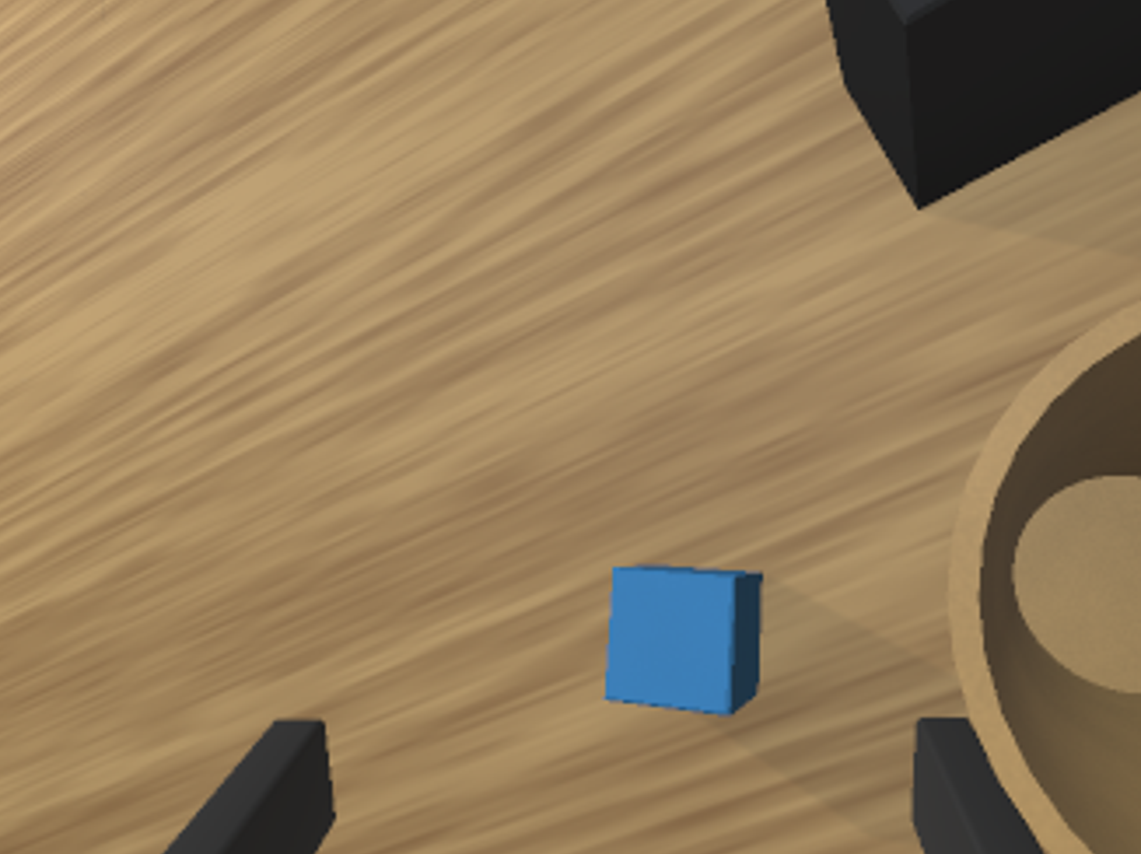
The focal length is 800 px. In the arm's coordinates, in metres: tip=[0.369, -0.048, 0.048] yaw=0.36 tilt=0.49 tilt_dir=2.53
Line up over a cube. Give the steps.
Cube: at (684, 638)
Where the gripper would land: (723, 694)
Gap right in the image ≈ -0.008 m
Gap up in the image ≈ 0.010 m
Image right, in the arm's axes = (cos(yaw), sin(yaw)) = (cos(0.36), sin(0.36)) = (0.936, 0.352)
Image up, in the arm's axes = (-sin(yaw), cos(yaw)) = (-0.352, 0.936)
Move = gap right × image right + gap up × image up = -0.008 × (0.936, 0.352) + 0.010 × (-0.352, 0.936) = (-0.011, 0.007) m
Target = tip + move = (0.369, -0.048) + (-0.011, 0.007) = (0.358, -0.041) m
Length of the move = √((-0.011)² + 0.007²) = 0.013 m
Already lined up (within 0.02 m)? 0.013 < 0.02, so yes
